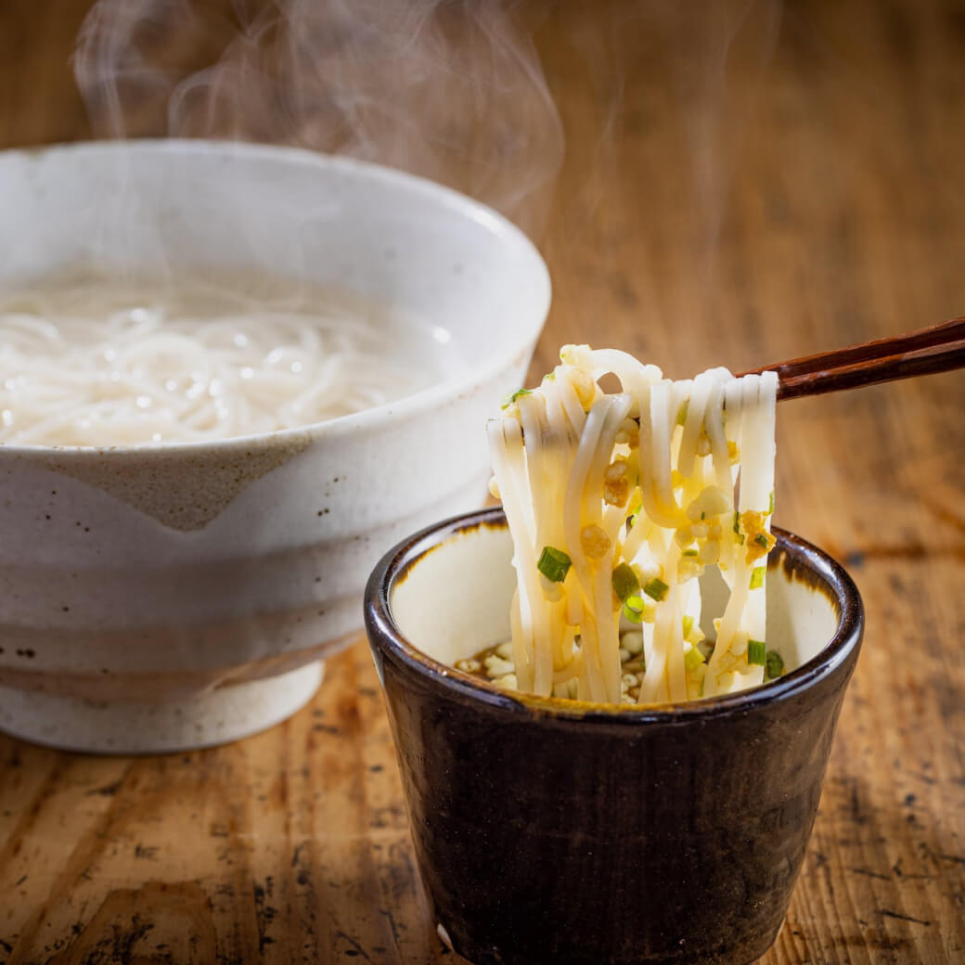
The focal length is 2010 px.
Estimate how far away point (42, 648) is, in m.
0.397
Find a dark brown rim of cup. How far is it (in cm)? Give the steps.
Location: (627, 714)
Edges: (365, 622), (859, 645)
Apparent size = sqrt((859 - 365)^2 + (645 - 622)^2) = 495 px
Physical size ≈ 8.5 cm
Depth = focal length * physical size / apparent size = 2010 * 8.5 / 495 = 34.5 cm
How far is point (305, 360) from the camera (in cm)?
47.9
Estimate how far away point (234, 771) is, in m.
0.433
